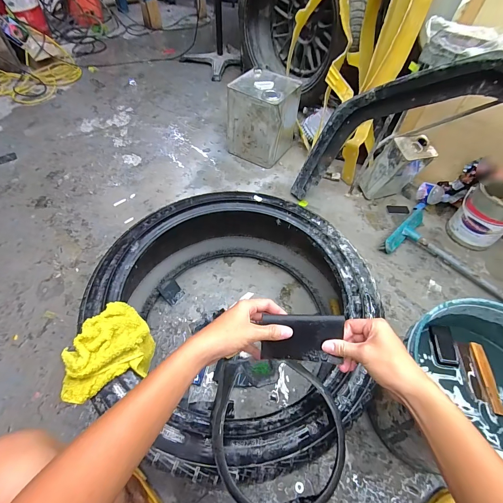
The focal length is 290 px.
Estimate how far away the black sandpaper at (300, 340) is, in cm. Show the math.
Endpoints: (257, 323), (344, 329)
True size ~ 12.0 cm
Apparent size = sqrt((344 - 257)**2 + (329 - 323)**2) = 87 px
Distance from the camera = focal length * true size / apparent size = 290 * 12.0 / 87 = 40.0 cm
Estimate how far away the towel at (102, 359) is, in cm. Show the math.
Endpoints: (132, 307), (63, 401)
True size ~ 22.9 cm
Apparent size = sqrt((132 - 63)**2 + (401 - 307)**2) = 117 px
Distance from the camera = focal length * true size / apparent size = 290 * 22.9 / 117 = 56.8 cm
